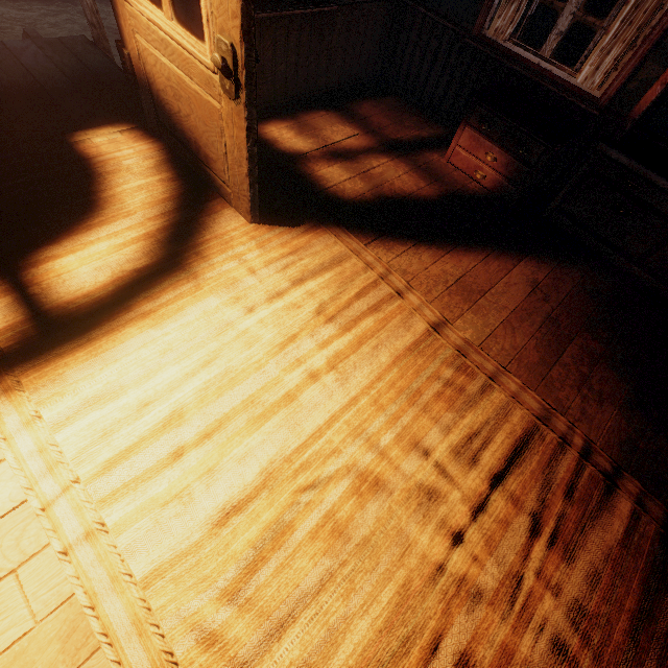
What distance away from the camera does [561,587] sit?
1.76m

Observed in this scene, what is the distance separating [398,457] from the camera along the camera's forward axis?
1.96 m

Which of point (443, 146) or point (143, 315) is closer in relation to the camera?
point (143, 315)

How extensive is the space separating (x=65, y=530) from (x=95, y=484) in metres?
0.21

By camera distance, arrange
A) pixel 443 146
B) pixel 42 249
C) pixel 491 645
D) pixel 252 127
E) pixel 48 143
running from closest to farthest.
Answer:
pixel 491 645, pixel 252 127, pixel 42 249, pixel 48 143, pixel 443 146

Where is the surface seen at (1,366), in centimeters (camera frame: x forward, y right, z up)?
(185, -184, -18)

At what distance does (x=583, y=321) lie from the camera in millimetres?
2865

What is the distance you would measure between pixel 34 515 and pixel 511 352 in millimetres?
3031

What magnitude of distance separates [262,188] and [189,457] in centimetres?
229

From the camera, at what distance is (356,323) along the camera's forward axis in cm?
239

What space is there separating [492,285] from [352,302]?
4.32ft

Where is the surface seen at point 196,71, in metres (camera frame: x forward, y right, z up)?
(2.12, -0.87, 1.67)

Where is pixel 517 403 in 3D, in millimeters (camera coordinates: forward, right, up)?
(2303, 1263, -479)

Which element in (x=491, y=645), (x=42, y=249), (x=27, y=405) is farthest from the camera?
(x=42, y=249)

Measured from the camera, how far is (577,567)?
183 cm

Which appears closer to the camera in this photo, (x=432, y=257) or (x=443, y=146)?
(x=432, y=257)

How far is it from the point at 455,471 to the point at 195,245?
7.73 ft

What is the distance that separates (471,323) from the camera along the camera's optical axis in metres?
2.61

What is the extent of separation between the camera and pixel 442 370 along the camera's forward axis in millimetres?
2324

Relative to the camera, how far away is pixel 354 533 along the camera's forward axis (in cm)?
172

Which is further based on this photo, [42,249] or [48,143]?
[48,143]

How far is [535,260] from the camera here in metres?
3.16

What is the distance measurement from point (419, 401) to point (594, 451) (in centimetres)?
123
